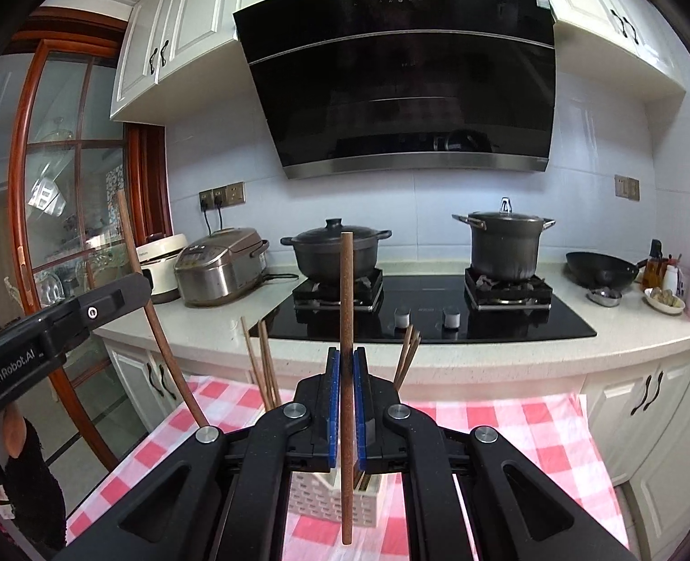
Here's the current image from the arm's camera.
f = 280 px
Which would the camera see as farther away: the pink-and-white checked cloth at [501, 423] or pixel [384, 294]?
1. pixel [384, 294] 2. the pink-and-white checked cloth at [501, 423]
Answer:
1.
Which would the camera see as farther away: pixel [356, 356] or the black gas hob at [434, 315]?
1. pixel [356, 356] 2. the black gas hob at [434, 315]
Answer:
2.
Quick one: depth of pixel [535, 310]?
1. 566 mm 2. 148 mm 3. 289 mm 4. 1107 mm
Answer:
1.
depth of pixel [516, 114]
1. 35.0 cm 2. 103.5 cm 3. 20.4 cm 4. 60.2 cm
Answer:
4.
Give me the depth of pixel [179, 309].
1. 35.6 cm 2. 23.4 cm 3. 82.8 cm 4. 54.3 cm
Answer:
3.
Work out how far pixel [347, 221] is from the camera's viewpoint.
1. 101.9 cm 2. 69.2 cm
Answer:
1.
